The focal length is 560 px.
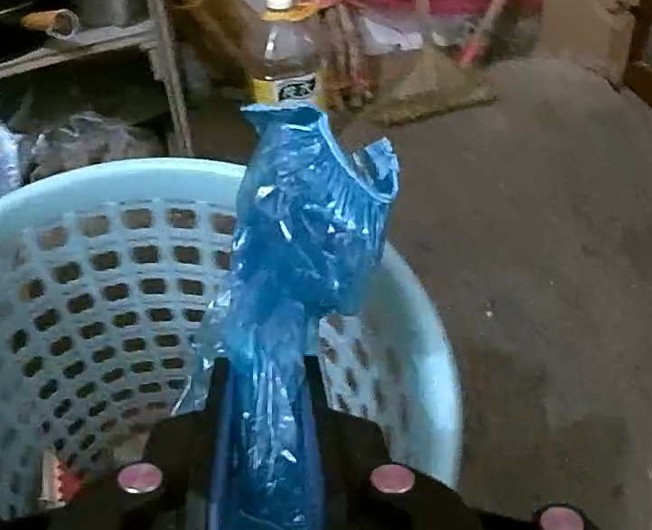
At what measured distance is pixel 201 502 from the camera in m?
0.07

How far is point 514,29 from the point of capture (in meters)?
1.34

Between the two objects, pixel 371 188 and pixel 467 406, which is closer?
pixel 371 188

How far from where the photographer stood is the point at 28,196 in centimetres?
24.1

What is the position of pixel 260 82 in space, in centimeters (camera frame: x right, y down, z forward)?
(-11.9, -34.2, 99.9)

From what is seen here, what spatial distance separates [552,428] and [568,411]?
3.9cm

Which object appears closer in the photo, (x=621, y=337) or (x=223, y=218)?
(x=223, y=218)

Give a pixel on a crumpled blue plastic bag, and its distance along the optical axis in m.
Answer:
(297, 259), 0.121 m

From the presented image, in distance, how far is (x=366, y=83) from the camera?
3.979 feet

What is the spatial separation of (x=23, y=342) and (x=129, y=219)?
0.315 ft

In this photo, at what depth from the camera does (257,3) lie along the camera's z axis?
1.09 m

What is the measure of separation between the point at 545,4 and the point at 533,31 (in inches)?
3.28

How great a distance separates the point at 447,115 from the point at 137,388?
1033mm

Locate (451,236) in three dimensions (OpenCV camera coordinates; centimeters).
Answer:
(22.1, -4.8, 95.6)

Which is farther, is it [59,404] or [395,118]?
[395,118]

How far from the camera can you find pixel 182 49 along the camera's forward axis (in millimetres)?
1033

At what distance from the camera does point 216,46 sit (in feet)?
3.35

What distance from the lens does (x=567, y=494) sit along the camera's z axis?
641 mm
